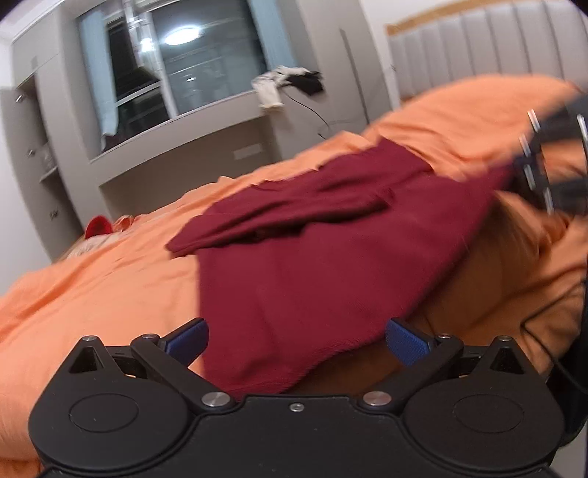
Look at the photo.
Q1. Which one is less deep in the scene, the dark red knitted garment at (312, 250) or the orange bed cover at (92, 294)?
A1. The dark red knitted garment

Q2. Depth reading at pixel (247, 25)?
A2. 214.4 centimeters

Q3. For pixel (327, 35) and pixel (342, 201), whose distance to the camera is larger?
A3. Pixel (327, 35)

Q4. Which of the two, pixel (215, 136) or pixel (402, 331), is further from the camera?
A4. Pixel (215, 136)

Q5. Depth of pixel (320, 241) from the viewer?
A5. 27.0 centimeters

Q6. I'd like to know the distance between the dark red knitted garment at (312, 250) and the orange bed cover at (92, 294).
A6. 40.4 centimeters

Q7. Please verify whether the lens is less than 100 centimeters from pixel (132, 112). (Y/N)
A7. N

